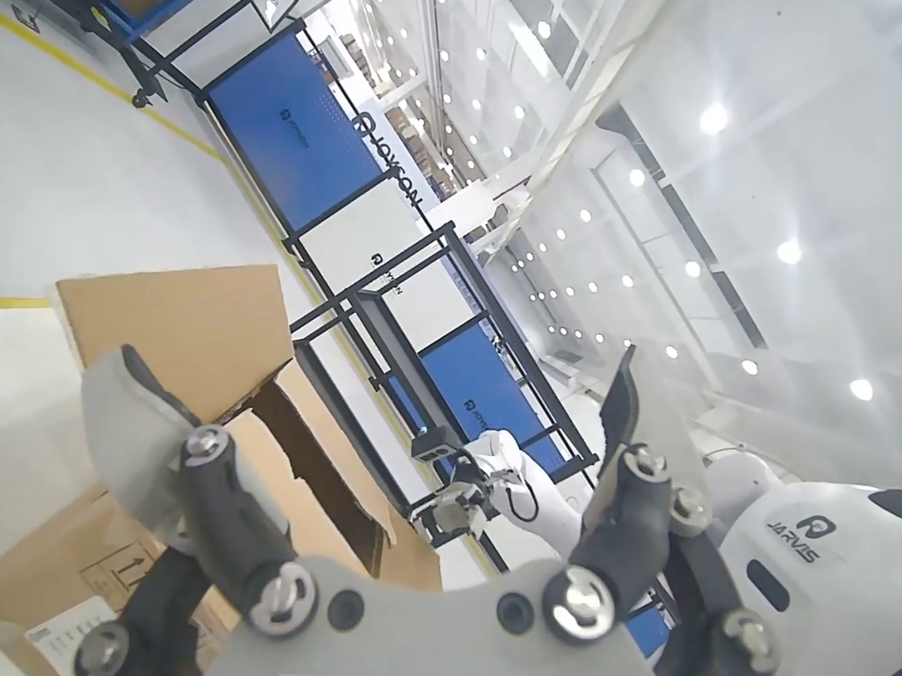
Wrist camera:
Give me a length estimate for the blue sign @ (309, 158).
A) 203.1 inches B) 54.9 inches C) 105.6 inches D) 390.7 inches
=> B
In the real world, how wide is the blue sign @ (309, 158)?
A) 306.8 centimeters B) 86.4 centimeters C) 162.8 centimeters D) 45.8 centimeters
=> B
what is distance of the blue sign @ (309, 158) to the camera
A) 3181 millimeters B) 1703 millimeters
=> A
